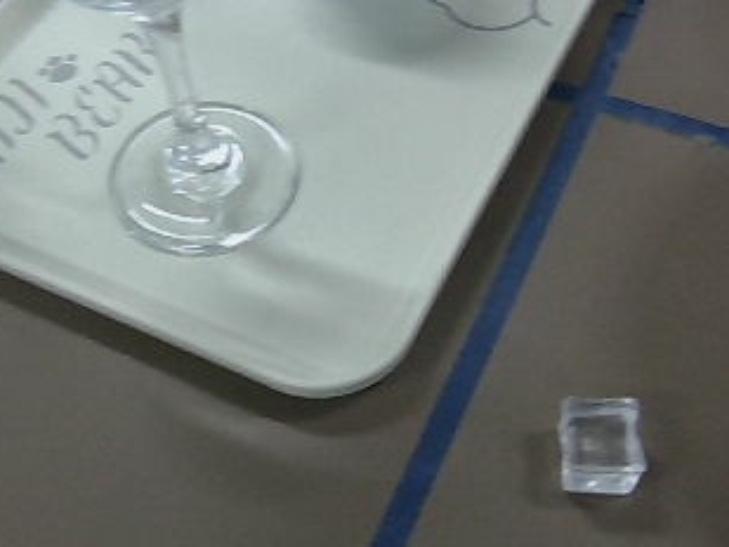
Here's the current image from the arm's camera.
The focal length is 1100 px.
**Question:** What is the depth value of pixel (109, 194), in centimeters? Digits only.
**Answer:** 44

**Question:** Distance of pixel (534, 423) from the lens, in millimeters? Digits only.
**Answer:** 366

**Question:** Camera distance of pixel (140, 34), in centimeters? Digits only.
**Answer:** 49

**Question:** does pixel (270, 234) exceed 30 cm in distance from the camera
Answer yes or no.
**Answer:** Yes.

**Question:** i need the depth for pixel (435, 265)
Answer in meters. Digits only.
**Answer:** 0.40

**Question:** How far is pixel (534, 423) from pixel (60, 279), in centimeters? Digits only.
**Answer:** 19

